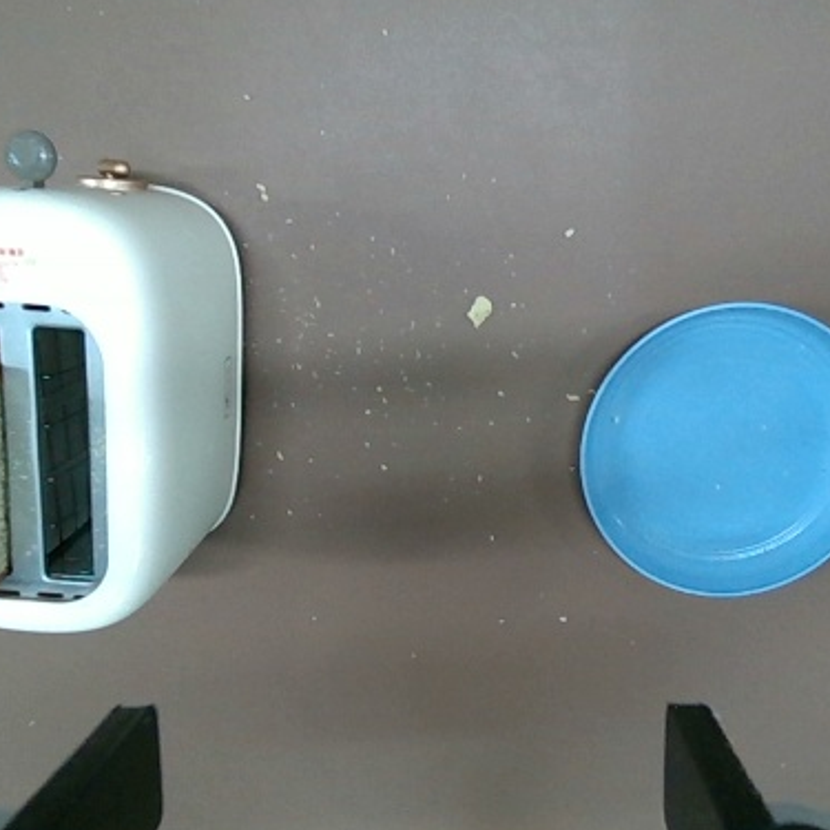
(1) Which side of the frame should the arm head for if it wants to touch the blue plate located at [735, 428]: left or right?
Solution: right
(2) From the camera's view, is it false that the white toaster is to the right of the gripper?
Solution: yes
(3) Shifting the gripper to the camera's left: is that moving closer to the white toaster?
Solution: yes
(4) Which way should the blue plate located at [735, 428] slide to reach the nearer side edge of the photo, left or right?
Solution: right
